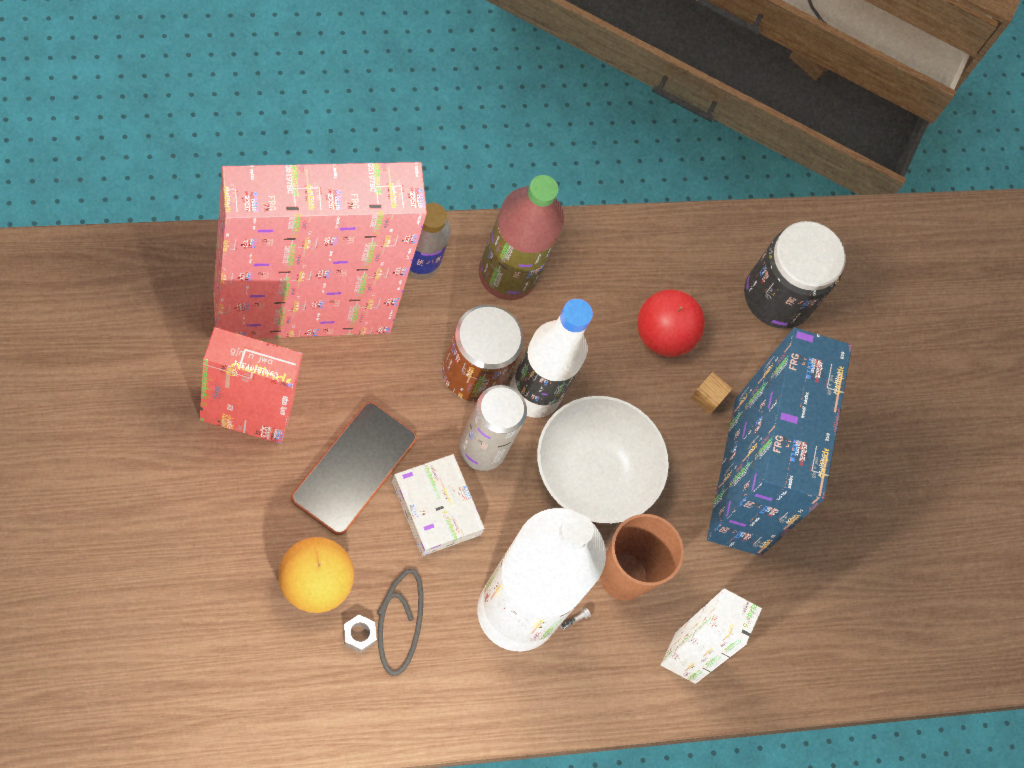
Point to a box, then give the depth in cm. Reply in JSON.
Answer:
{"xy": [248, 385], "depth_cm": 188.9}

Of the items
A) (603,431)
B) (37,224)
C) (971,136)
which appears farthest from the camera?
(971,136)

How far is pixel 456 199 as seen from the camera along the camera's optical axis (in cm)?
320.4

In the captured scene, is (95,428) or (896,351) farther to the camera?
(896,351)

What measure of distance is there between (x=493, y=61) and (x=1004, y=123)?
956 millimetres

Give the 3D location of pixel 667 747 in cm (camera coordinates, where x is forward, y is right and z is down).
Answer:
(293.0, 24.3, 56.8)

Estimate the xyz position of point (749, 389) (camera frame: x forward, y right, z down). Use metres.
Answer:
(2.075, 0.263, 0.006)

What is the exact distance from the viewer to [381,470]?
202.6cm

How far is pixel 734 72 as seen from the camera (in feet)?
10.278

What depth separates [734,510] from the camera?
6.469 ft

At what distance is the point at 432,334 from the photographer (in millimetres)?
2102

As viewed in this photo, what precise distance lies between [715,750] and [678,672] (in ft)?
3.229

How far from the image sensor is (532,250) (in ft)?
6.591

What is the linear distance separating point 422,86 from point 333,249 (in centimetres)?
145.8

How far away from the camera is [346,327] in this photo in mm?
2062

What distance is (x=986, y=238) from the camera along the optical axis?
2.274 metres

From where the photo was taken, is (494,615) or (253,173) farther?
(494,615)

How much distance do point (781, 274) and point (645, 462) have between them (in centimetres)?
25.8

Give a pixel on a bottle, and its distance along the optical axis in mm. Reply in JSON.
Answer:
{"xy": [553, 359], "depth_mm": 1947}
